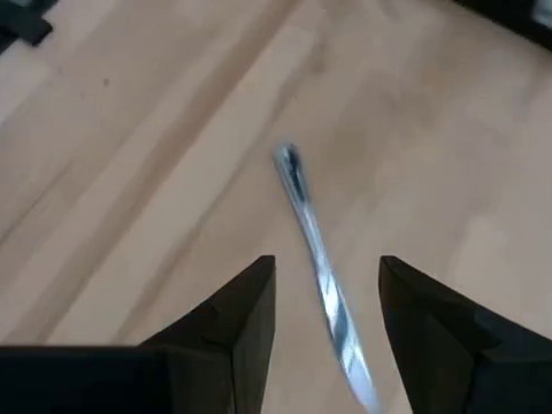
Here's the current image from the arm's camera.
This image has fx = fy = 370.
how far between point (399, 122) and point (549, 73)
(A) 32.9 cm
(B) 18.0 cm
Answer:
B
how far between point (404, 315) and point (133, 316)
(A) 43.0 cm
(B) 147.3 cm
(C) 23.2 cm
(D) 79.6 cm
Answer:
C
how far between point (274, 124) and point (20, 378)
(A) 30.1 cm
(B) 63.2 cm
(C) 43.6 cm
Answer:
A
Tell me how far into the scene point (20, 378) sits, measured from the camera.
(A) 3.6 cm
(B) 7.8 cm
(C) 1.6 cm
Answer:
A
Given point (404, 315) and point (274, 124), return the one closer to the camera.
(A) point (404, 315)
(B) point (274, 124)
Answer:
A
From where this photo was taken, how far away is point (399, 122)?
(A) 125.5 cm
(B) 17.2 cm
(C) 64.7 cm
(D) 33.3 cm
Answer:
D
